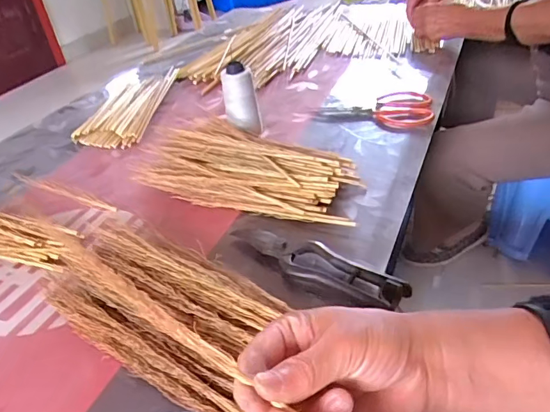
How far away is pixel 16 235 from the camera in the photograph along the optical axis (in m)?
0.51

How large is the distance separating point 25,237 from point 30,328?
0.13 m

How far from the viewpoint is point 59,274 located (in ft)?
1.49

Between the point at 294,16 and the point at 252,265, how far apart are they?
0.92 metres

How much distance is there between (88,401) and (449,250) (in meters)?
0.92

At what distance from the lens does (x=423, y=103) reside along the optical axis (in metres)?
0.70

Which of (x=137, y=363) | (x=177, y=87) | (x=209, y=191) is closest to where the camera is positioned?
(x=137, y=363)

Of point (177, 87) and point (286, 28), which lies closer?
point (177, 87)

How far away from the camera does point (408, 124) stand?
0.67 m

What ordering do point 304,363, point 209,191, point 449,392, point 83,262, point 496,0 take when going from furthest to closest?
point 496,0 > point 209,191 > point 83,262 > point 449,392 > point 304,363

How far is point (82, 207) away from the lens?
1.890 ft

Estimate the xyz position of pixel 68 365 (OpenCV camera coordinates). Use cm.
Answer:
(-17.3, 13.4, 38.3)

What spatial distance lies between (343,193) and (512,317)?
264 millimetres

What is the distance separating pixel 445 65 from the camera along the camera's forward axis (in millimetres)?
904

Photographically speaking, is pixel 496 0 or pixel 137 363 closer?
pixel 137 363

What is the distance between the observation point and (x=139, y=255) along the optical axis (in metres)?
0.44

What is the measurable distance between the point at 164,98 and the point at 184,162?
336mm

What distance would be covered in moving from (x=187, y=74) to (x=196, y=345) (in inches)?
27.90

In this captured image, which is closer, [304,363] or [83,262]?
[304,363]

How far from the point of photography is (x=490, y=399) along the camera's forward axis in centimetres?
26.1

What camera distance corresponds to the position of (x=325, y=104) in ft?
2.52

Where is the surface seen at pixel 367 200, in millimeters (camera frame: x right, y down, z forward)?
(108, -6, 531)

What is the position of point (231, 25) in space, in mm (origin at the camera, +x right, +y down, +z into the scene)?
(-125, -526, 1317)
